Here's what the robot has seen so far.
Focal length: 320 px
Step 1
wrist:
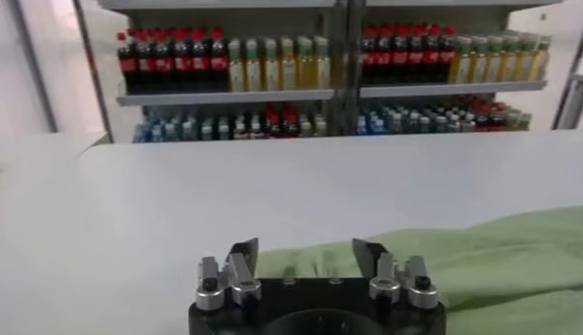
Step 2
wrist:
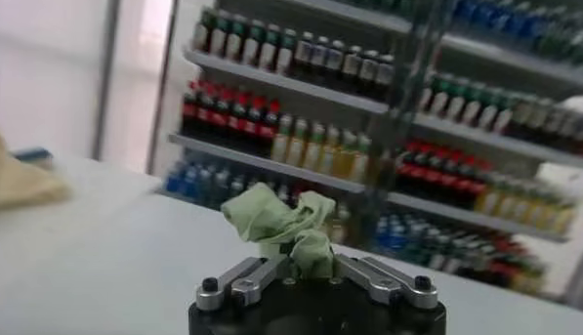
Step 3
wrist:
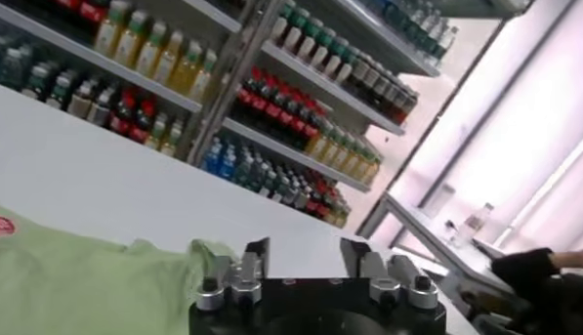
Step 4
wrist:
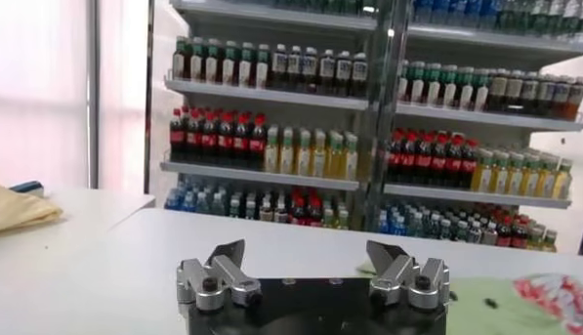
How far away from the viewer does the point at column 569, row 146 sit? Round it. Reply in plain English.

The distance from the camera to the point at column 569, row 146 is 156 centimetres.

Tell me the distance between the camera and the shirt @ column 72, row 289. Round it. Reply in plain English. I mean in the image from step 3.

The shirt @ column 72, row 289 lies at roughly 26 centimetres from the camera.

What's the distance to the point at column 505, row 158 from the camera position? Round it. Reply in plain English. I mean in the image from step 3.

The picture puts the point at column 505, row 158 at a depth of 278 centimetres.

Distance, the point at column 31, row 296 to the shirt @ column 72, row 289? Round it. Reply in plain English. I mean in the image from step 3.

The point at column 31, row 296 and the shirt @ column 72, row 289 are 3 centimetres apart.

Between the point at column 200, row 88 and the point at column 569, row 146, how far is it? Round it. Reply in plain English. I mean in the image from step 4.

Going straight from the point at column 569, row 146 to the point at column 200, row 88 covers 177 centimetres.

